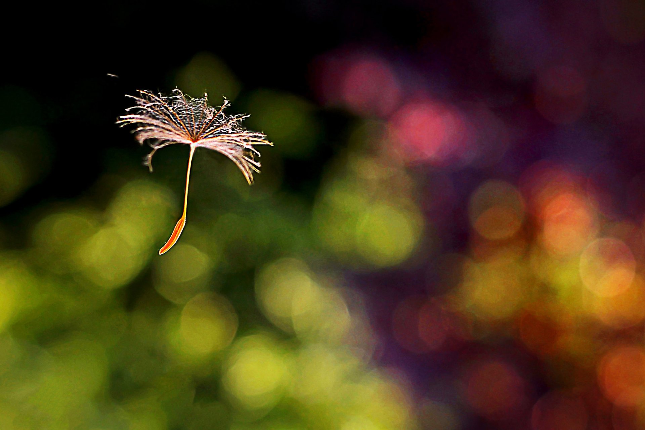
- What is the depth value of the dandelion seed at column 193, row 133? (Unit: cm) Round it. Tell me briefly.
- The distance between the lens and the dandelion seed at column 193, row 133 is 5 centimetres.
